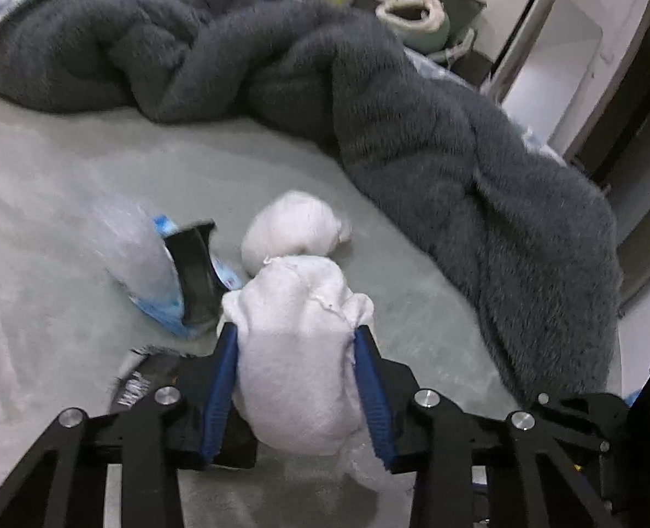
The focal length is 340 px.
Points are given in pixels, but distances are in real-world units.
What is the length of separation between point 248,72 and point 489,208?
0.28 m

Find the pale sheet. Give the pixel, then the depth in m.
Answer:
(52, 192), 0.196 m

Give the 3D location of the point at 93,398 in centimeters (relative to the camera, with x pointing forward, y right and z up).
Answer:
(13.2, -11.6, -7.2)

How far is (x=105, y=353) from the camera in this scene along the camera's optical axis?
0.494ft

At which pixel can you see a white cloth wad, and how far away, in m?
(298,351), 0.112 m

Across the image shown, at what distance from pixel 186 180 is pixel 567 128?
2.45m

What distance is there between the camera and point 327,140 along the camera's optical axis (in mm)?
376

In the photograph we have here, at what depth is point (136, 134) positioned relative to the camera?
28.0 centimetres

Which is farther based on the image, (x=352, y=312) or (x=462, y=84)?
(x=462, y=84)

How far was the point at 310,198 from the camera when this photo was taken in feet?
0.69

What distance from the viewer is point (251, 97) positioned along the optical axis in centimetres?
34.2

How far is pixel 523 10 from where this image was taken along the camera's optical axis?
1225 mm

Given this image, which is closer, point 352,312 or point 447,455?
point 447,455

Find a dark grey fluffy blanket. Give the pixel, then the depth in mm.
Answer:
[408, 116], 303 mm

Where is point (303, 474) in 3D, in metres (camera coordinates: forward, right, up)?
(0.152, -0.009, -0.112)

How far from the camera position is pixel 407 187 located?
1.037 feet

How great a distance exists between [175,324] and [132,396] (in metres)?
0.05

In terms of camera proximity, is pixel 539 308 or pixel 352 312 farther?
pixel 539 308

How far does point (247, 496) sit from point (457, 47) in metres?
1.95

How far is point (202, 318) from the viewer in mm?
178
